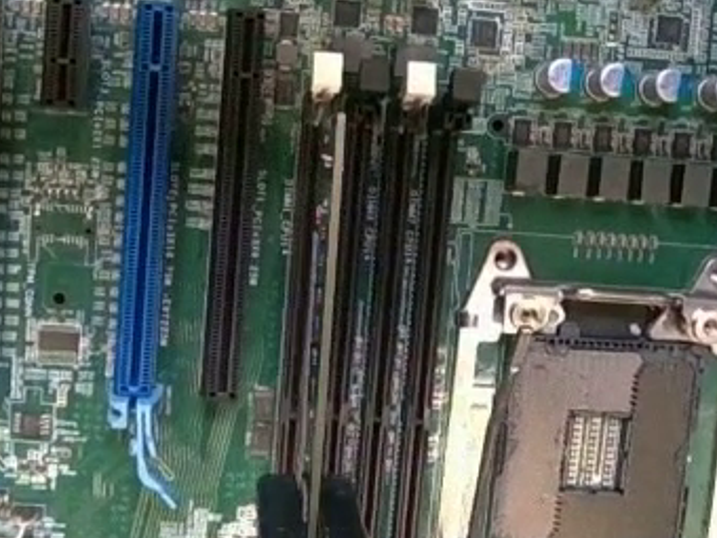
Q1. Is pixel x=13, y=224 farther from the camera than the empty processor socket located at x=606, y=433, or is it the other way around?
[1] pixel x=13, y=224 [2] the empty processor socket located at x=606, y=433
A1. 2

Q2. what depth is pixel x=178, y=121 at
[1] 32.8 centimetres [2] 19.2 centimetres [3] 55.9 centimetres
A2. 2

Q3. What distance is pixel x=15, y=467 from the camera at?
[1] 30.0 centimetres [2] 19.3 centimetres
A3. 2

Q4. please estimate depth for pixel x=76, y=104
[1] 9.1 centimetres [2] 67.5 centimetres [3] 17.7 centimetres [4] 34.6 centimetres
A4. 3

Q5. Pixel x=319, y=66 — depth?
[1] 77.8 centimetres [2] 17.9 centimetres [3] 37.3 centimetres [4] 162.0 centimetres
A5. 2

Q6. Give me the range from the camera to pixel x=180, y=235.
[1] 19.5 centimetres [2] 34.8 centimetres
A6. 1

Q7. Depth reading at pixel x=245, y=279?
[1] 12.0 centimetres [2] 19.7 centimetres [3] 7.3 centimetres
A7. 2

Q8. Estimate, in the real 3D scene, the distance from the empty processor socket located at x=606, y=433 to pixel x=15, y=467.
[1] 14.7 centimetres [2] 27.4 centimetres [3] 7.9 centimetres [4] 4.2 centimetres
A8. 1

